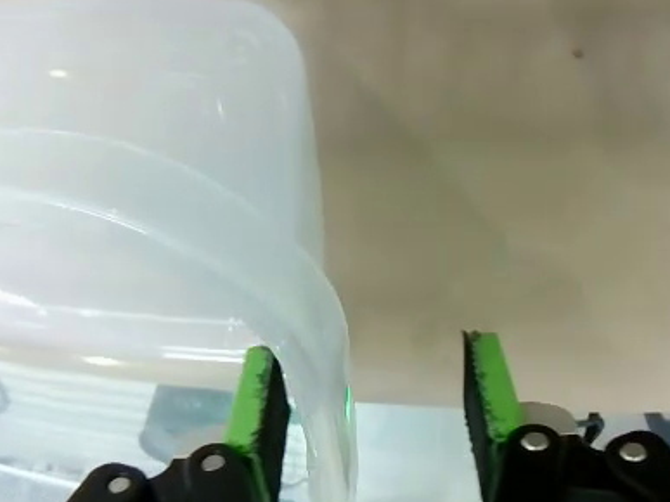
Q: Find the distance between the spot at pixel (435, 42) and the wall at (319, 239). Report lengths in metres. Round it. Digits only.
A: 0.08
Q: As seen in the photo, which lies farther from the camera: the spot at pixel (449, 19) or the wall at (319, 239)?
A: wall at (319, 239)
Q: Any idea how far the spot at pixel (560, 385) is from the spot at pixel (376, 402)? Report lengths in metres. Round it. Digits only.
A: 0.08
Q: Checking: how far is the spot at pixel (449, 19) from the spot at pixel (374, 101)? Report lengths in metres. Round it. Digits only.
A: 0.03
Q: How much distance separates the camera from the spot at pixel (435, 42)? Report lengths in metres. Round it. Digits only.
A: 0.15
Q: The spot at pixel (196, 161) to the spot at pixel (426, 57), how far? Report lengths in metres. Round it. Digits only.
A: 0.08
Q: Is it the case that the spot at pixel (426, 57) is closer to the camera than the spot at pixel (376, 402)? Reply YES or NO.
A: YES.
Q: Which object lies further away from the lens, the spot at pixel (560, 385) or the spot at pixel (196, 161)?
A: spot at pixel (560, 385)
